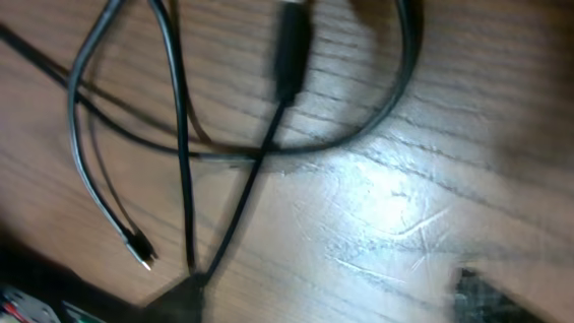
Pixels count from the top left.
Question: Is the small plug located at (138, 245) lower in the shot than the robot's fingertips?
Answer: No.

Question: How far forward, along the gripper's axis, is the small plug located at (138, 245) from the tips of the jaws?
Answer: 11.7 centimeters.

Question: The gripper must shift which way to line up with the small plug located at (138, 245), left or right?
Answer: Left.

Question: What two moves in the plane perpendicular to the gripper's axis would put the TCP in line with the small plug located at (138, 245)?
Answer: 12.9 centimeters left and 6.5 centimeters down.

